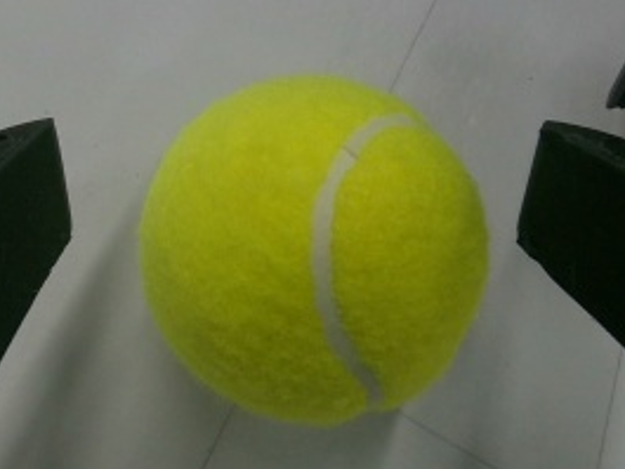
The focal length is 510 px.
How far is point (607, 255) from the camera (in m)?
0.08
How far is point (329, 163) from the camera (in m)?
0.07
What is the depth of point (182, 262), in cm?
8.0
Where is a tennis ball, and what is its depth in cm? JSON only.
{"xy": [314, 234], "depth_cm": 7.2}
